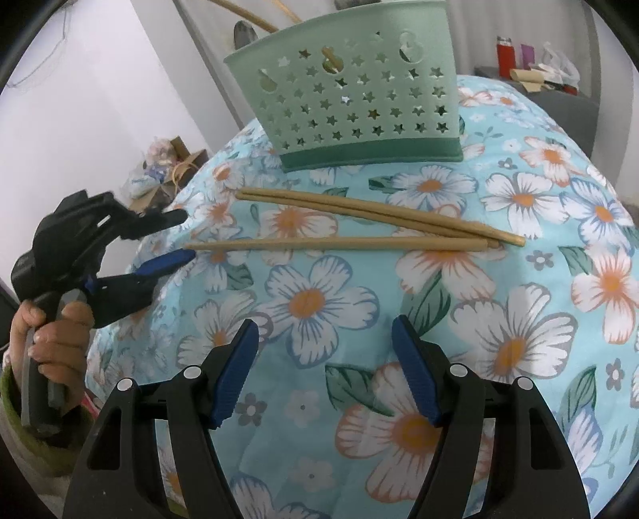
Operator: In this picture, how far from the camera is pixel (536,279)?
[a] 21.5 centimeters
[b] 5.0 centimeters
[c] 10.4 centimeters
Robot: [c]
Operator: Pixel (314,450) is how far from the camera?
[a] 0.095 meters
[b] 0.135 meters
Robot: [a]
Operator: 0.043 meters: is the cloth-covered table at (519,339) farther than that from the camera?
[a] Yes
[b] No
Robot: [a]
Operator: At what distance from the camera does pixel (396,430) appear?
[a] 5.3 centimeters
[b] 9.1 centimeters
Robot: [b]
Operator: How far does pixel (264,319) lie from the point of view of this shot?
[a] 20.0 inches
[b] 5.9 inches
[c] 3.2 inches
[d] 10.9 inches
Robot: [b]
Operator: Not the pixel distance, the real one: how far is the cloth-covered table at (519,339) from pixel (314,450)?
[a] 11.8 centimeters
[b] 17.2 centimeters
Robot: [a]
